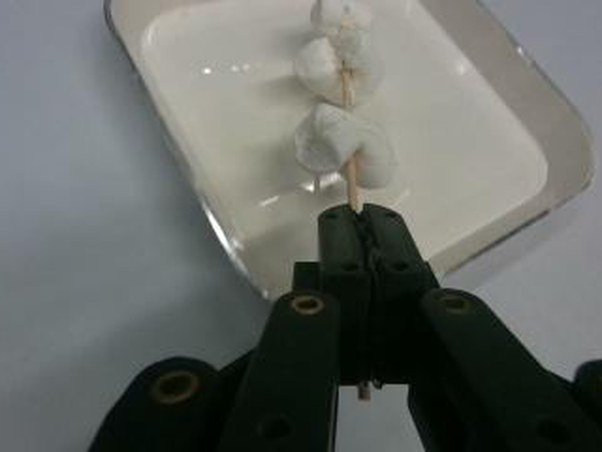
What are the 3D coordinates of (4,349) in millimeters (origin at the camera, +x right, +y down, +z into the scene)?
(-77, 32, 108)

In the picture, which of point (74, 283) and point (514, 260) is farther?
point (514, 260)

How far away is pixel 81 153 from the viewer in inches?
5.27

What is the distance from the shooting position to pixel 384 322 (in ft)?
0.243

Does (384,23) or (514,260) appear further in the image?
(384,23)

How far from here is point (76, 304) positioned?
4.53 inches

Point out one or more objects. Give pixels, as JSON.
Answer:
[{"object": "skewer", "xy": [352, 183]}]

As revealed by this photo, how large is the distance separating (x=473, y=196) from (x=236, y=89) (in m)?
0.099

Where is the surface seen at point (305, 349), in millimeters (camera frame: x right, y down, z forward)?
(1, 18, 59)

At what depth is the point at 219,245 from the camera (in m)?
0.130

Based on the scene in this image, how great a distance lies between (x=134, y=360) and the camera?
11.2 centimetres

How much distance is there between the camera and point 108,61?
0.494 feet

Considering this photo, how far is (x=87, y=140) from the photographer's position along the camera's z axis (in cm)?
13.6

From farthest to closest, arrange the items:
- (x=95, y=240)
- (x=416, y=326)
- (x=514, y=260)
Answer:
(x=514, y=260)
(x=95, y=240)
(x=416, y=326)

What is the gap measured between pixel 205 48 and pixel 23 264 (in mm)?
99

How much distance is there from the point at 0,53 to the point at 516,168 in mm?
197

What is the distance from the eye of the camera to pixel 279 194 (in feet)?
0.456

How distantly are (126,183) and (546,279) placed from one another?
151mm
